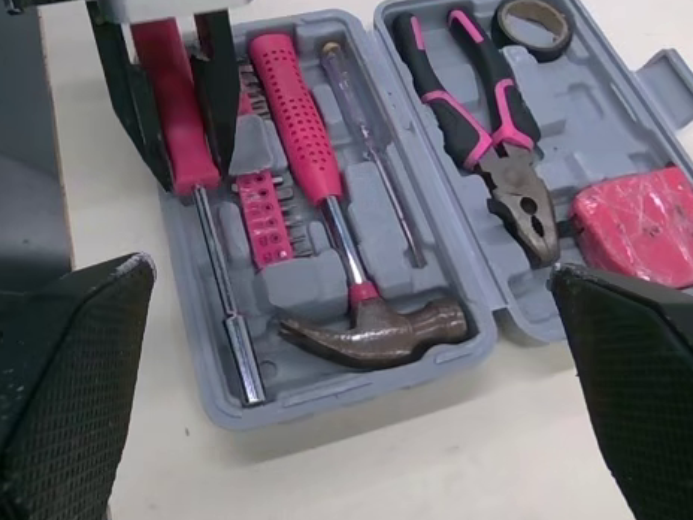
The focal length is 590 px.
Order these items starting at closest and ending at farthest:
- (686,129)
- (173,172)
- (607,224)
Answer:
(173,172), (607,224), (686,129)

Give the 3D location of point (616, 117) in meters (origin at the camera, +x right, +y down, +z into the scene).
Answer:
(0.139, -0.074, 0.302)

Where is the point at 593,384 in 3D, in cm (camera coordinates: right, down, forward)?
(3.8, 1.9, 9.3)

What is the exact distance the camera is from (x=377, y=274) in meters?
0.250

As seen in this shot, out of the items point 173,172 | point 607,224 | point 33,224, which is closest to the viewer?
point 173,172

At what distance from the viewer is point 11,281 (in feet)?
1.294

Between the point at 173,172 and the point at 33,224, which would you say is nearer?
the point at 173,172

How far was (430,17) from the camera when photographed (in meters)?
0.324

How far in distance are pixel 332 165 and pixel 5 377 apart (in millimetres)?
219

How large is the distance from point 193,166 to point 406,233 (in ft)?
0.321

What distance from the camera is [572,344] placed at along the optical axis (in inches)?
3.91

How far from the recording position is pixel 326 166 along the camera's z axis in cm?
26.8

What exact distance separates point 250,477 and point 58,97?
0.709ft

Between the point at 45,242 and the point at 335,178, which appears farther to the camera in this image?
the point at 45,242

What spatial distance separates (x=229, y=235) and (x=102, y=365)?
179 millimetres

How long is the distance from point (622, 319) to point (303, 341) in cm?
16.5

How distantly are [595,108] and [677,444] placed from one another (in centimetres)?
27.0

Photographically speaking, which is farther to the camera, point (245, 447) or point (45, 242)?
point (45, 242)

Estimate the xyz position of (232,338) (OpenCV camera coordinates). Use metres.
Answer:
(-0.046, 0.031, 0.234)

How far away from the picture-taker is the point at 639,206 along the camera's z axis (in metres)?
0.273

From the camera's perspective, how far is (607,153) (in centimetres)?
29.1

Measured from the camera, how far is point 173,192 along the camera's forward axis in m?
0.234

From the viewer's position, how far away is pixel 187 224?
0.843 ft
